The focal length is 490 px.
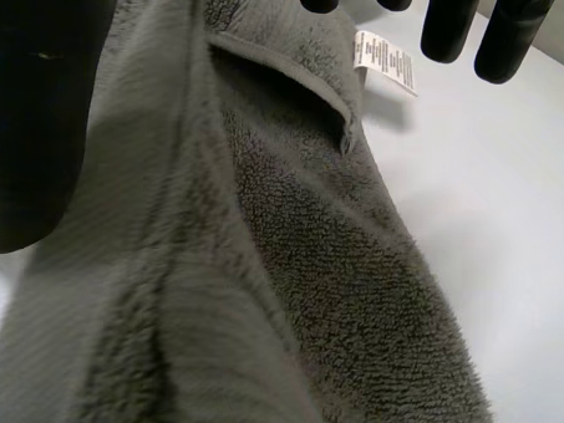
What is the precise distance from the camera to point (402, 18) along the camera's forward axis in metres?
0.523

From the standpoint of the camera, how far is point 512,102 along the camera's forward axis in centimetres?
45.3

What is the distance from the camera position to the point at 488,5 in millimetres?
638

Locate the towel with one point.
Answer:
[279, 265]

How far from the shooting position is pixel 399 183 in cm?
34.1

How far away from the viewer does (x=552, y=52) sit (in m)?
0.602

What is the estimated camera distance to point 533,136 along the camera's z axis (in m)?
0.418
